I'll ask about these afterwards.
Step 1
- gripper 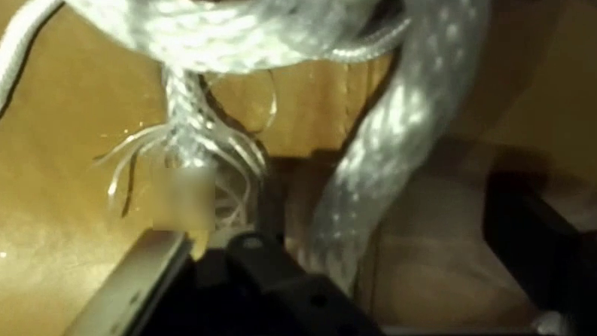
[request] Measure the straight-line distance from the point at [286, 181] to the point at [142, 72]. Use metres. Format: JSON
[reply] {"value_m": 0.051}
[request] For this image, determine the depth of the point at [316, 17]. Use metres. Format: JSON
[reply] {"value_m": 0.134}
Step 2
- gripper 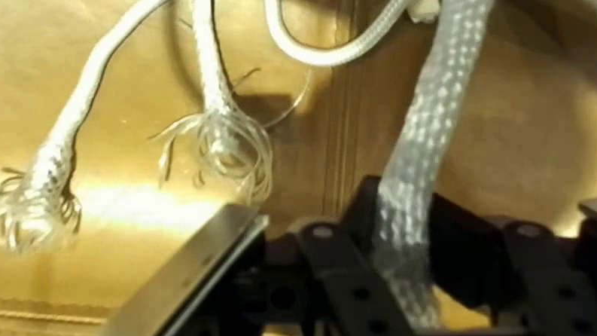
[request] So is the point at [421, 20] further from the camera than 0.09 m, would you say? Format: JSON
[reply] {"value": true}
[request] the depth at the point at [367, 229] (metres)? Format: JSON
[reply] {"value_m": 0.127}
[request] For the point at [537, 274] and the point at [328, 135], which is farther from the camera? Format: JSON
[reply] {"value": "point at [328, 135]"}
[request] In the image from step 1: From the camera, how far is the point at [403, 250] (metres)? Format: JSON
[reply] {"value_m": 0.166}
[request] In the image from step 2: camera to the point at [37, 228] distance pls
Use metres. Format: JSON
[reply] {"value_m": 0.243}
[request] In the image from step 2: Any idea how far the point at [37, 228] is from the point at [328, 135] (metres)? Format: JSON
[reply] {"value_m": 0.135}
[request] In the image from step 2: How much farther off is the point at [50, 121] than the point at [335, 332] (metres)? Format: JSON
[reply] {"value_m": 0.131}
